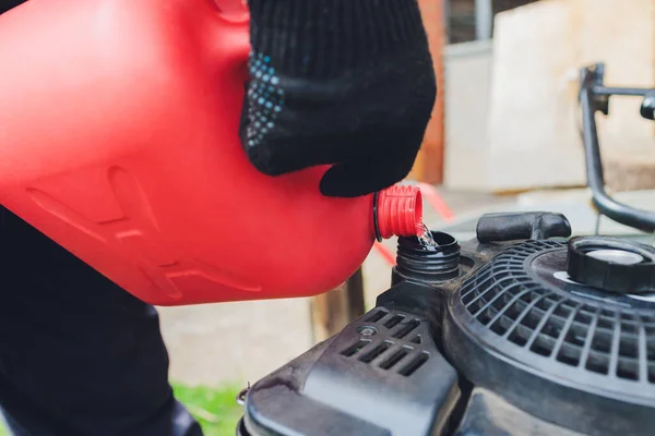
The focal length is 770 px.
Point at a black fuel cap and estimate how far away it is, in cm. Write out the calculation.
Pixel: (611, 264)
Edge pixels: (567, 255), (654, 273)
Apparent size = √((654 − 567)² + (273 − 255)²) = 89 px
True size ≈ 6.4 cm
Depth = focal length × true size / apparent size = 770 × 6.4 / 89 = 55.4 cm
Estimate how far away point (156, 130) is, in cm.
56.9
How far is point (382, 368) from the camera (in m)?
0.534
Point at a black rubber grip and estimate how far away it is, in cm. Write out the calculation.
Pixel: (522, 226)
Edge pixels: (476, 229), (570, 225)
Apparent size = √((570 − 476)² + (229 − 225)²) = 94 px
True size ≈ 8.8 cm
Depth = focal length × true size / apparent size = 770 × 8.8 / 94 = 72.1 cm
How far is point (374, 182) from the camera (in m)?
0.597
